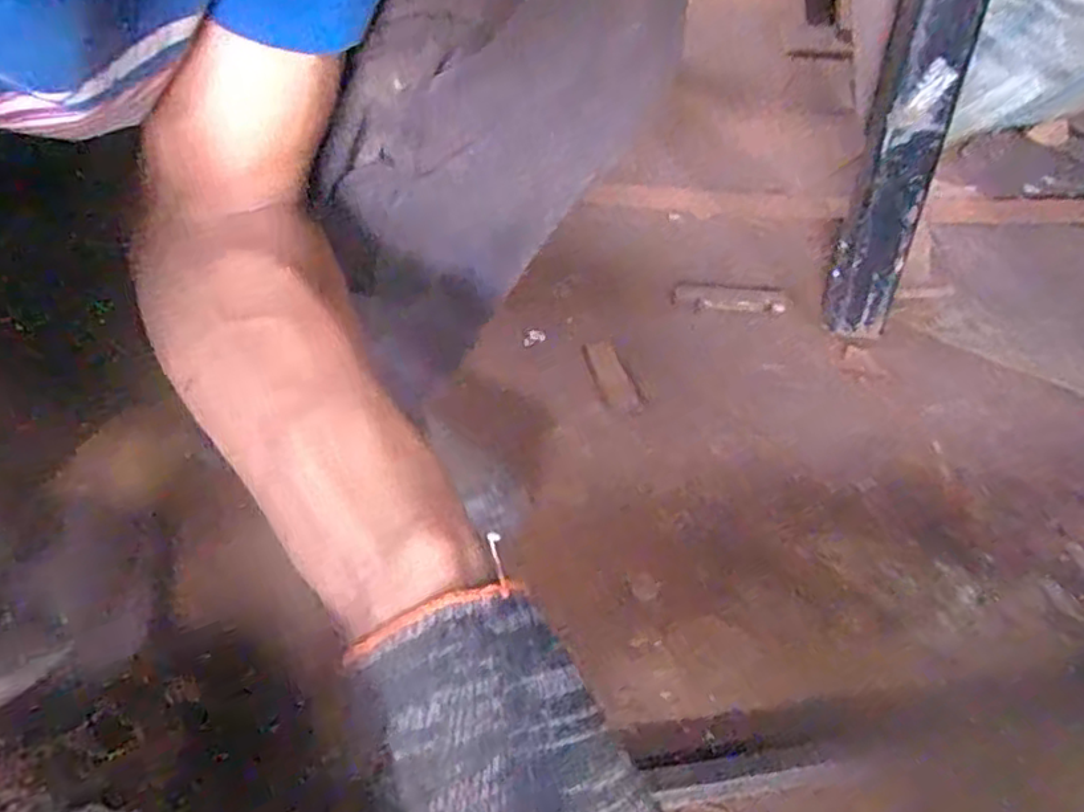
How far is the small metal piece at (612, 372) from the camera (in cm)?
68.9
